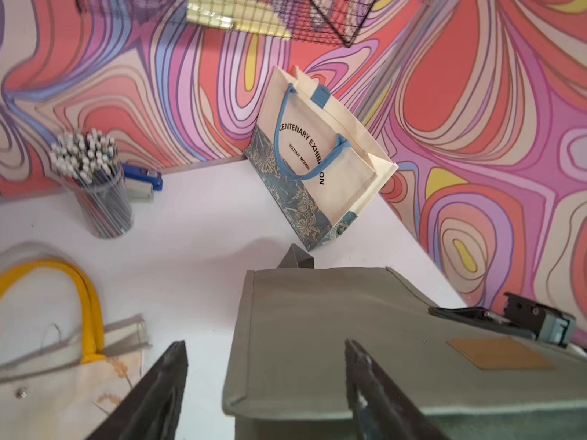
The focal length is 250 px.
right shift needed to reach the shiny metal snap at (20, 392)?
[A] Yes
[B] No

B

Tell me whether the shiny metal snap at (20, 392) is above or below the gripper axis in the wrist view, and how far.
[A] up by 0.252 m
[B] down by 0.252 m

B

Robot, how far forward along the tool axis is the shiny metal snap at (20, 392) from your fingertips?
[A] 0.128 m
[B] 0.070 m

A

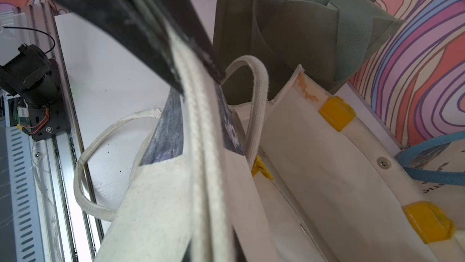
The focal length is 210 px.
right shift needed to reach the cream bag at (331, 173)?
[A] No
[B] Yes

B

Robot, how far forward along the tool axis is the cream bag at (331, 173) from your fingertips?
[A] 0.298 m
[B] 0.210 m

B

